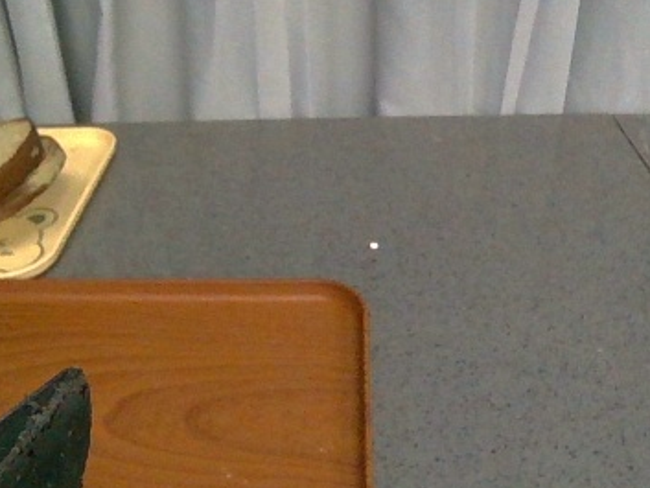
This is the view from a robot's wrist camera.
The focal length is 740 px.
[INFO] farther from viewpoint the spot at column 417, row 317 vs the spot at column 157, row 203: the spot at column 157, row 203
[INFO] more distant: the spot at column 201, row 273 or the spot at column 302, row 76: the spot at column 302, row 76
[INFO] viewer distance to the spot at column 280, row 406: 415 mm
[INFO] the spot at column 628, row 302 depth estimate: 484 mm
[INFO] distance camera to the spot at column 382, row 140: 687 mm
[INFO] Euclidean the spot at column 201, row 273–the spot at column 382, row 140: 247 mm
